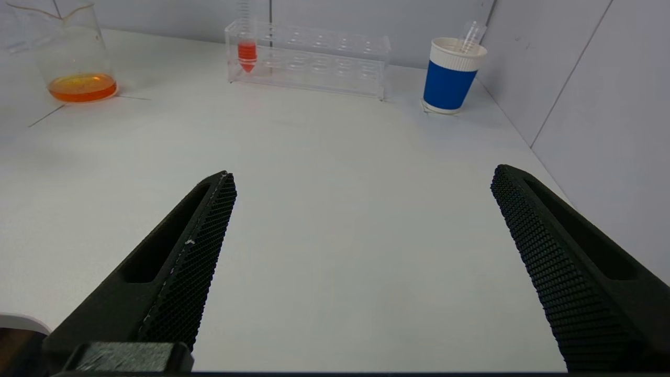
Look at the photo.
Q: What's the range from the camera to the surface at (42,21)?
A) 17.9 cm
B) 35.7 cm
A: B) 35.7 cm
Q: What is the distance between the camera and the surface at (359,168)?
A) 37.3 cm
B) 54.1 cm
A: A) 37.3 cm
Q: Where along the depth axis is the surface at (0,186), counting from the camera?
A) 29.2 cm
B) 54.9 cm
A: A) 29.2 cm
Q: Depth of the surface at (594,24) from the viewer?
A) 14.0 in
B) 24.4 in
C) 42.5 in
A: A) 14.0 in
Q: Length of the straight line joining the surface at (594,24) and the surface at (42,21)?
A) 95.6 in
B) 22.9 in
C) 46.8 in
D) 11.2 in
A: B) 22.9 in
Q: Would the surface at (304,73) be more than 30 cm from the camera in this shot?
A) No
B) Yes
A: B) Yes
